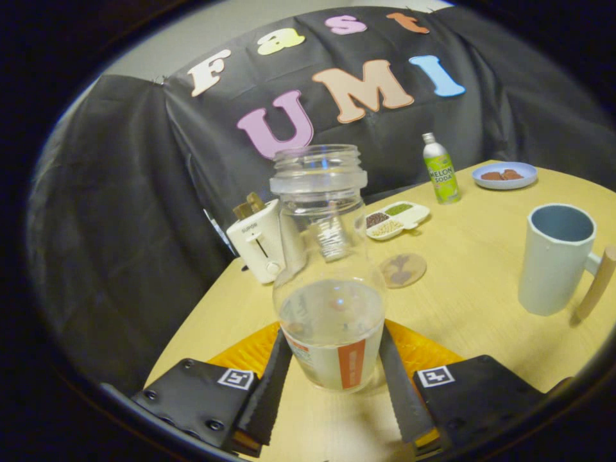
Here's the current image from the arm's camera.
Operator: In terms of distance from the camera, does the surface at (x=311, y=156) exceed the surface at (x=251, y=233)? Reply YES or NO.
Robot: NO
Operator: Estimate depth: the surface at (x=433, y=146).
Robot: 373 mm
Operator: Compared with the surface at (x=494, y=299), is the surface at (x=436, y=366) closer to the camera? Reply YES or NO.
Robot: YES
